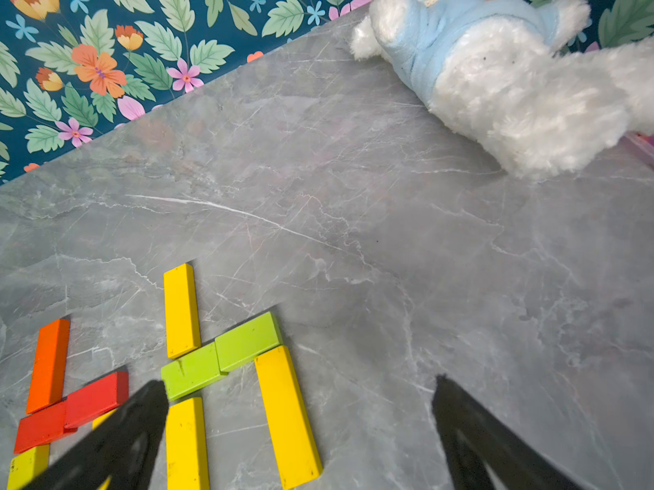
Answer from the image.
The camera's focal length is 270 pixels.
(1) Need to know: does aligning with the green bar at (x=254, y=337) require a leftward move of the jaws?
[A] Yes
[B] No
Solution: A
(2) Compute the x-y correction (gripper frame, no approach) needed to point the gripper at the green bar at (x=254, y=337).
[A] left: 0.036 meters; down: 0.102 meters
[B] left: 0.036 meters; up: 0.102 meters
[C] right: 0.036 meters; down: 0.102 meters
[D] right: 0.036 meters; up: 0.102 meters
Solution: A
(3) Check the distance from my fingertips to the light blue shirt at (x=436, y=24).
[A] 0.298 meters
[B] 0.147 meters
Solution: A
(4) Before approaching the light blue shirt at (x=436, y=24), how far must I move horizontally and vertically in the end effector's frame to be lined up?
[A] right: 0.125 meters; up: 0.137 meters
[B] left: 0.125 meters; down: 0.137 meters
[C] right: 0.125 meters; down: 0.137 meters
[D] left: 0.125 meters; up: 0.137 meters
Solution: A
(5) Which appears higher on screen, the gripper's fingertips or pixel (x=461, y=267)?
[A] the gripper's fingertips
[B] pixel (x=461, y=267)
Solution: B
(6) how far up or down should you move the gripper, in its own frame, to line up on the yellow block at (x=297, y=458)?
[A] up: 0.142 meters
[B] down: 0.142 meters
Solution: B
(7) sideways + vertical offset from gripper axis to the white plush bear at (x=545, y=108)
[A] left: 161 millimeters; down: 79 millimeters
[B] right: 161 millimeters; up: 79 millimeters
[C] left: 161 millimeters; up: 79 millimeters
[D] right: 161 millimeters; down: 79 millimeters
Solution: B
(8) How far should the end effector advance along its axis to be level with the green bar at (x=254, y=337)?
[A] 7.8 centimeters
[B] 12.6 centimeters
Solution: B
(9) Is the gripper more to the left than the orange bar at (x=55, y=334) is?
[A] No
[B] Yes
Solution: A
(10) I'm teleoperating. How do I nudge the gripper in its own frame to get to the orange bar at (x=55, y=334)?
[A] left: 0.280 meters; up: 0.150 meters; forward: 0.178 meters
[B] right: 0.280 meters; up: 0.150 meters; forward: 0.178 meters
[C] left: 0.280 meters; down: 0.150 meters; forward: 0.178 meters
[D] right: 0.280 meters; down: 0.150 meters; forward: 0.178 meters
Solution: C
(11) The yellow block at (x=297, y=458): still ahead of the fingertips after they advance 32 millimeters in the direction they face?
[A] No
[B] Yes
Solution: B
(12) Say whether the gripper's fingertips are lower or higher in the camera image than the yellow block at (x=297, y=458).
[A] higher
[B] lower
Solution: A
